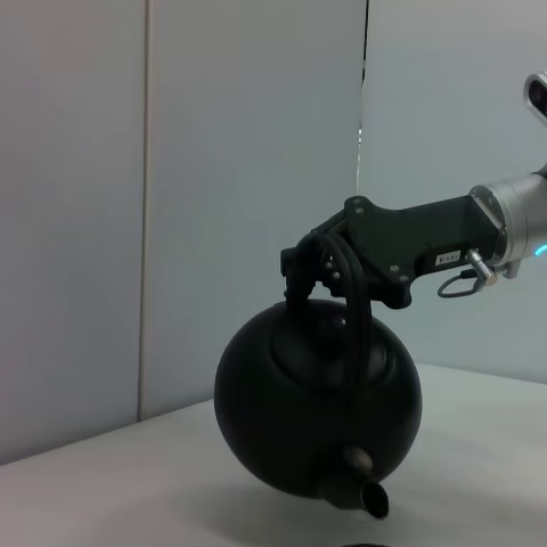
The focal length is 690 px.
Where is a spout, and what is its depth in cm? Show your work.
Location: (350, 487)
Edges: (333, 467), (388, 509)
Size in pixels = sqrt((388 - 333)^2 + (509 - 467)^2) = 69 px
True size: about 3.5 cm
Depth = focal length * true size / size in pixels = 690 * 3.5 / 69 = 35.0 cm
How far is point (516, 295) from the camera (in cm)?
87.2
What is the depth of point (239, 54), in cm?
71.4
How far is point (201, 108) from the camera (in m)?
0.671
